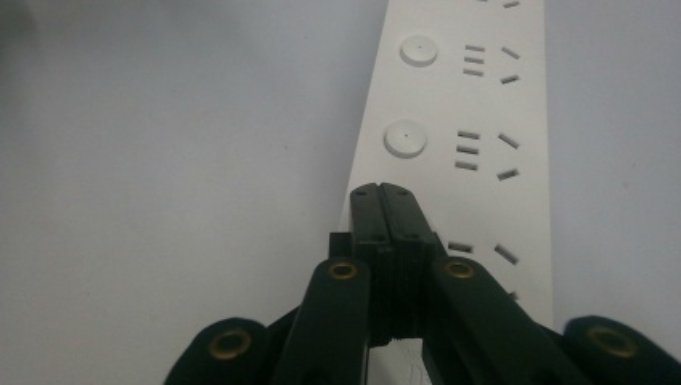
- point <376, 31> camera distance: 19 cm.
- distance from camera to the round button at <405, 140>: 13 cm.
- measured depth of point <482, 93>: 14 cm.
- est. distance the round button at <405, 140> to point <154, 297>: 11 cm.
